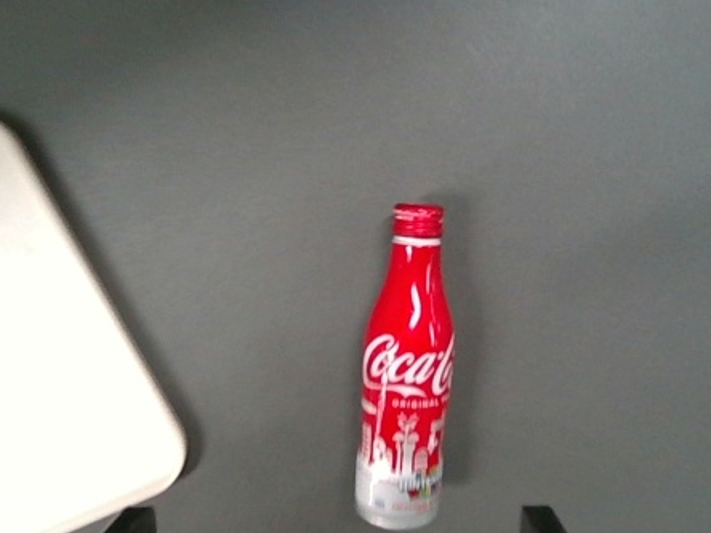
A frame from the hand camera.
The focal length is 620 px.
* **pixel (168, 37) camera depth:** 0.360 m
* **range to the bottle at pixel (405, 378):** 0.326 m
* **pixel (604, 159) z-depth:** 0.352 m
* **camera-to-pixel (303, 29) distance:** 0.354 m
* **depth at pixel (114, 23):** 0.361 m
